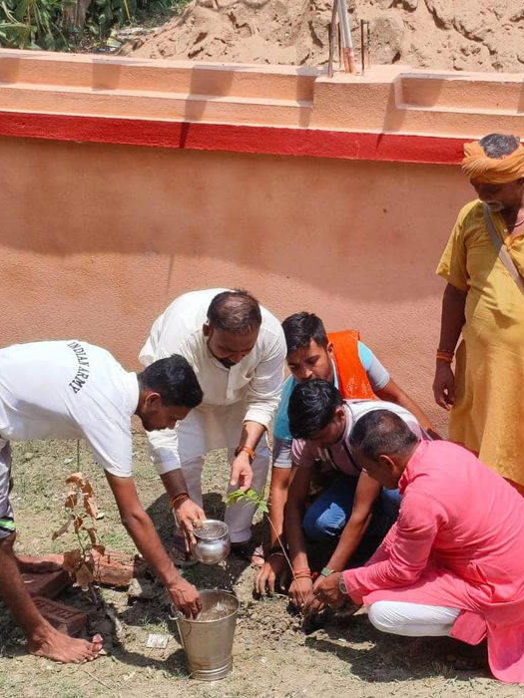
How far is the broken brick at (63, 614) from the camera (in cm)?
434.8
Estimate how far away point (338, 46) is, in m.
5.57
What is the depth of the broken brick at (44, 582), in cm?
453.1
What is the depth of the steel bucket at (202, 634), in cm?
402.0
